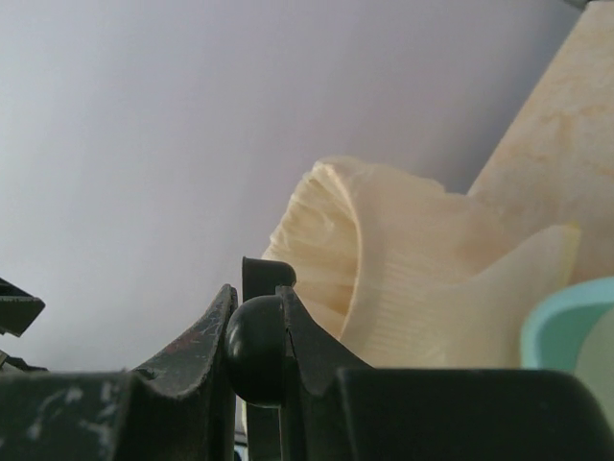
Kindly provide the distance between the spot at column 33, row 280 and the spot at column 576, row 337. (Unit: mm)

I'd say 783 millimeters.

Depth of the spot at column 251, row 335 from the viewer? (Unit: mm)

Roughly 99 millimeters from the viewpoint.

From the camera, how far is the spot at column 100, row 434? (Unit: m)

Somewhere near 0.030 meters.

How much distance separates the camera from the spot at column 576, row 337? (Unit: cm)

33.3 centimeters or so.

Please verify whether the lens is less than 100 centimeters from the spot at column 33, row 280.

yes

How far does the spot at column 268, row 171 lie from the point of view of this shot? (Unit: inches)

About 26.5 inches.

